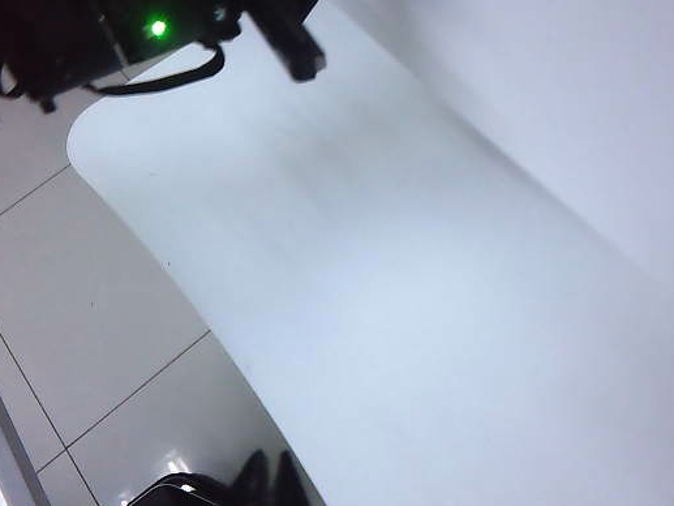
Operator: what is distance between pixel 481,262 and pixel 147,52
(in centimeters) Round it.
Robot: 30
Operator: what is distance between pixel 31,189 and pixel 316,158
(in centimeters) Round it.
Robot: 121
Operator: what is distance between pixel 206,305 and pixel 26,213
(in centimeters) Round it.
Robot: 118
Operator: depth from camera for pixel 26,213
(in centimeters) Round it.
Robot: 146
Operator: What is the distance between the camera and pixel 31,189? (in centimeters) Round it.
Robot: 148
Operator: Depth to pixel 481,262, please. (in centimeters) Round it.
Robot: 48
